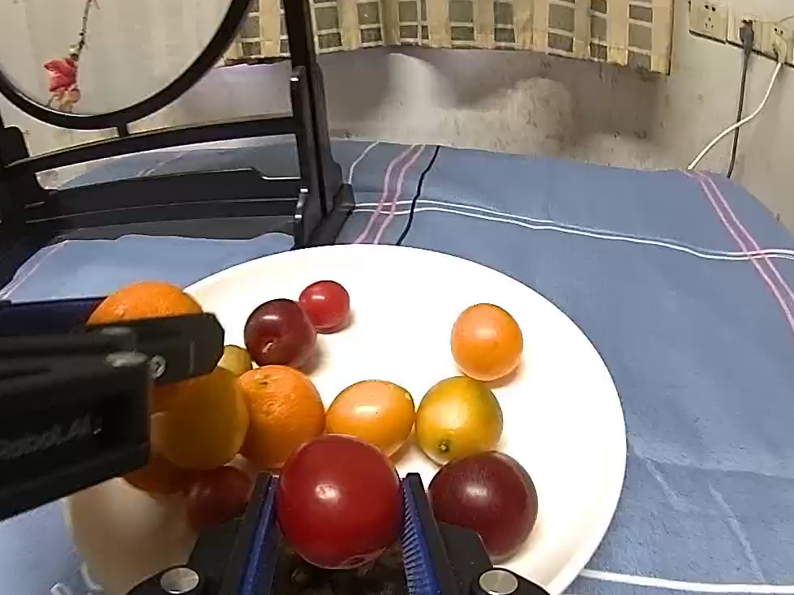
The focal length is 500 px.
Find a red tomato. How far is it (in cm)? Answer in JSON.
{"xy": [338, 499], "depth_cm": 10.4}
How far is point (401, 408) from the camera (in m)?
0.204
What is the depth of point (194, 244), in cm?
42.1
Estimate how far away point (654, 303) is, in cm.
29.5
